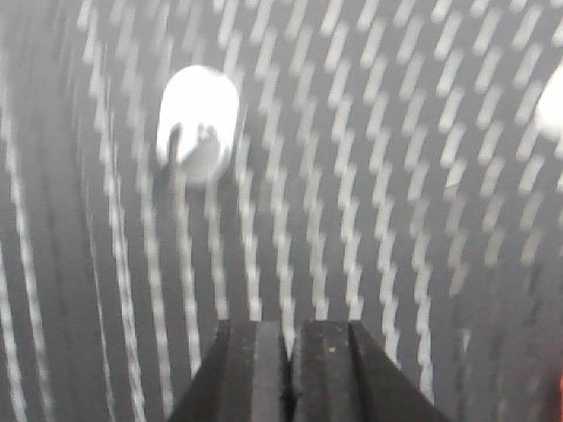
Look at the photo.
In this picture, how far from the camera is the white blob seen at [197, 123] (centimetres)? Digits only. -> 27.8
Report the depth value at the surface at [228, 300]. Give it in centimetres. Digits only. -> 28.7
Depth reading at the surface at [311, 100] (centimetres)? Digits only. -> 27.1
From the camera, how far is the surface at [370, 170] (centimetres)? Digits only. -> 27.1
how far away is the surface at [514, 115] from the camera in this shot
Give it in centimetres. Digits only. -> 26.1
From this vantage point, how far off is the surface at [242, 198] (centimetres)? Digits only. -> 28.1
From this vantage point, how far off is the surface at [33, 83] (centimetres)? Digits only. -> 28.5
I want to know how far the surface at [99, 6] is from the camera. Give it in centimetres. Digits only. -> 27.5
